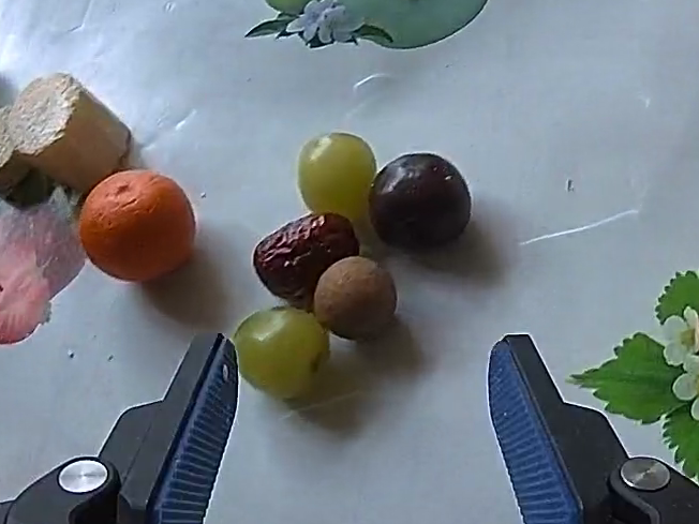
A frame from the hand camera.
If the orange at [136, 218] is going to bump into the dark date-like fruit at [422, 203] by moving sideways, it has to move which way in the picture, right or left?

right

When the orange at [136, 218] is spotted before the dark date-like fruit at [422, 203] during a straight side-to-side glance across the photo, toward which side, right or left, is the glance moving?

right

